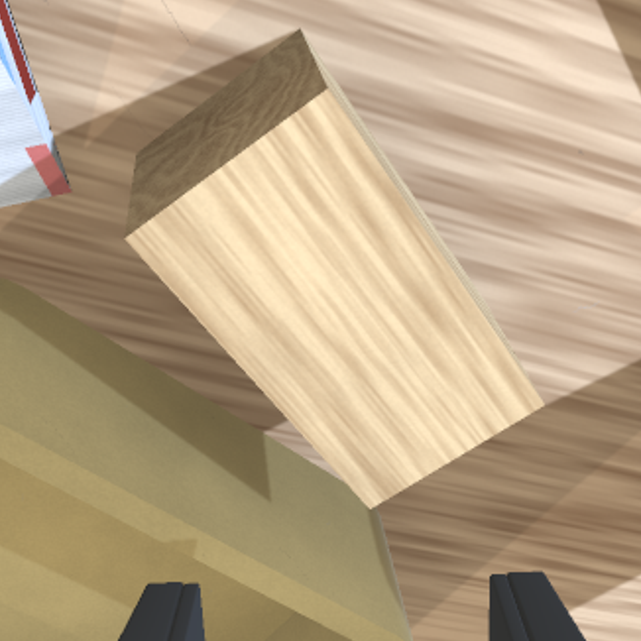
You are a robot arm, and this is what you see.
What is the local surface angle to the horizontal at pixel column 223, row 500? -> 90°.
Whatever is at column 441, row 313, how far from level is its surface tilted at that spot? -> 0°.
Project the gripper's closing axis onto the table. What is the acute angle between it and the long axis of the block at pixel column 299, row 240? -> 58°.
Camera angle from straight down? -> 30°.
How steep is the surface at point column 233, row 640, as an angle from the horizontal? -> 0°.
